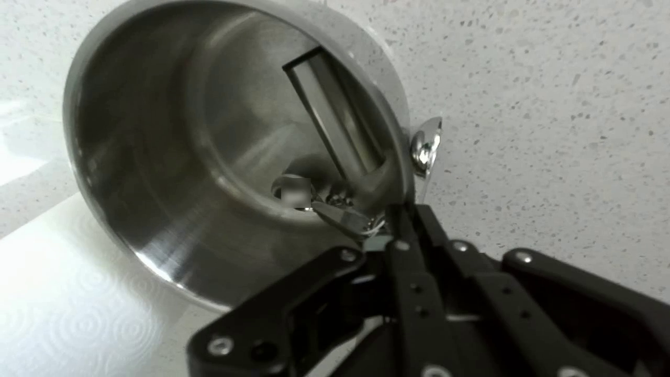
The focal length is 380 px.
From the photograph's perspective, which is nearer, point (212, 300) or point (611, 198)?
point (212, 300)

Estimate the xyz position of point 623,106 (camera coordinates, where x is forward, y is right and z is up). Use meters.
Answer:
(0.223, 0.166, 0.049)

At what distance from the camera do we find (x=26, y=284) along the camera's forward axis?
20.6 centimetres

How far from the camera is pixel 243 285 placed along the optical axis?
0.789 ft

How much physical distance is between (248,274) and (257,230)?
0.034 metres

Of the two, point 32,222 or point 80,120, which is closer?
point 80,120

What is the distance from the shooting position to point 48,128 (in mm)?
321

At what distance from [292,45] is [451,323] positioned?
0.182m

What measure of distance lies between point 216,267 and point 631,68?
0.881ft

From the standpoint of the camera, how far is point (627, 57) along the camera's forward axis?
211 millimetres

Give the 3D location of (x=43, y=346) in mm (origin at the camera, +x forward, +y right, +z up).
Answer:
(194, -149, -79)

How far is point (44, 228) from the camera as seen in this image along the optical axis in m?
0.240

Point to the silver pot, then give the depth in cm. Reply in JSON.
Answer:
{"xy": [146, 157], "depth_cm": 23.3}

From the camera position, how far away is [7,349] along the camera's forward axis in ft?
0.603

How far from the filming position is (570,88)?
224mm

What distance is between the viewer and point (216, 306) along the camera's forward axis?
0.227 m

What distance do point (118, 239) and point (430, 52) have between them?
211 mm

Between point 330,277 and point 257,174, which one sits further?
point 257,174
